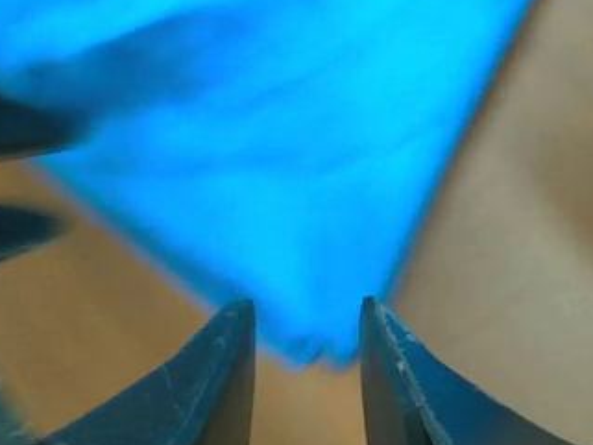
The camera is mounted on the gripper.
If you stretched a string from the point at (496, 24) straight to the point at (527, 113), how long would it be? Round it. Approximately 3 centimeters
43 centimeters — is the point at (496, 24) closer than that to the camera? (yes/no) Yes
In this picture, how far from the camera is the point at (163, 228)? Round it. Approximately 32 centimeters
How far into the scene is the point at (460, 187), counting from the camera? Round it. Approximately 25 centimeters
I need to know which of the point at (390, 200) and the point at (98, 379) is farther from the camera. The point at (98, 379)
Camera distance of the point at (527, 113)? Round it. Approximately 23 centimeters
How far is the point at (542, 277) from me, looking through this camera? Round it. Approximately 24 centimeters
